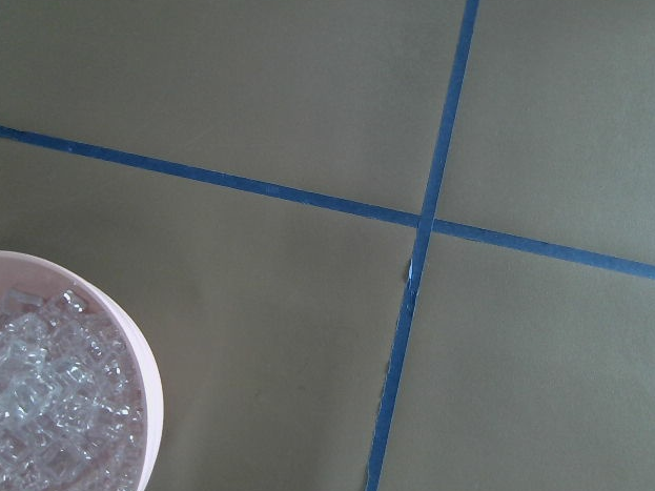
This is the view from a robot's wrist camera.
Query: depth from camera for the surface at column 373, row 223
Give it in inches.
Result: 14.6 inches.
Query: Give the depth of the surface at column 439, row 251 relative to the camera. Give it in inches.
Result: 14.4 inches.
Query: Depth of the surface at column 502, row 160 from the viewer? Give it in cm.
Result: 37.4 centimeters.
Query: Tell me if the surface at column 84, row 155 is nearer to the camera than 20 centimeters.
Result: No.
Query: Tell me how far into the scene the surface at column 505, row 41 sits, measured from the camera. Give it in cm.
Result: 38.9 centimeters.
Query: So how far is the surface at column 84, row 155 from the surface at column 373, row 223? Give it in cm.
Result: 23.8 centimeters.
